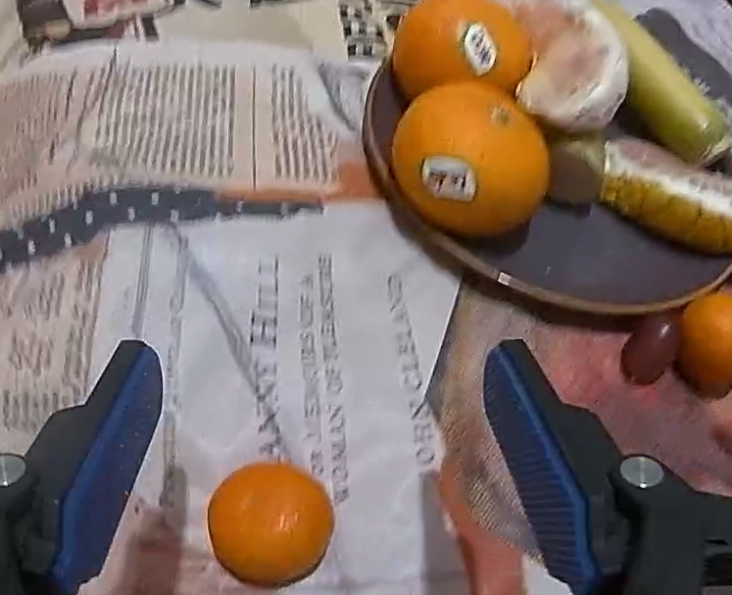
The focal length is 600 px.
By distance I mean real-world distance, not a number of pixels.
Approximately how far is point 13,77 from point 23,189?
0.087 m

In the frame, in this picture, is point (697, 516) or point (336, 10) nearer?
point (697, 516)

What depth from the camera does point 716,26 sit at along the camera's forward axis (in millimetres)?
391

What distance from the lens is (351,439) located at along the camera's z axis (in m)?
0.186

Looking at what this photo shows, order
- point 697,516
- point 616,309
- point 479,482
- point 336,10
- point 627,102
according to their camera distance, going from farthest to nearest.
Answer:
point 336,10, point 627,102, point 616,309, point 479,482, point 697,516

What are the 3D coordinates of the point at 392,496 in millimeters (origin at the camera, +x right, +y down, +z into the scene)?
(9, 61, 178)

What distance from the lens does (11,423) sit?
0.544 ft

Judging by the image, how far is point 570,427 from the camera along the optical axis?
9.1 cm

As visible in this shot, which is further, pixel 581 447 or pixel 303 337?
pixel 303 337

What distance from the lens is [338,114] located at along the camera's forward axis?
269mm

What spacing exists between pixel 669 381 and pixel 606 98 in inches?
4.54

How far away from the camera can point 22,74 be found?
0.853ft

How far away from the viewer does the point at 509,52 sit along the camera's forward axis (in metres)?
0.240

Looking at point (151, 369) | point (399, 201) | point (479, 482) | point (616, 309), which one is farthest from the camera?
point (399, 201)

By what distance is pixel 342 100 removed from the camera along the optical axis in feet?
0.898

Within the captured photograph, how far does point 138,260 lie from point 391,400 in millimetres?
98

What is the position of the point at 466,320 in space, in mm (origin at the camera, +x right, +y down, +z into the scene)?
(37, 9, 218)

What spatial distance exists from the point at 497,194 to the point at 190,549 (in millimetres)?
153

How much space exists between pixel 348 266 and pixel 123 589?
5.39 inches

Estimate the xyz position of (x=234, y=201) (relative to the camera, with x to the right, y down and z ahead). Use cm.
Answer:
(-5.0, -3.6, 22.6)

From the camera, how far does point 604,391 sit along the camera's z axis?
20.8 centimetres

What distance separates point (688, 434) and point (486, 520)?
8.8cm

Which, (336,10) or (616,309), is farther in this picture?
(336,10)
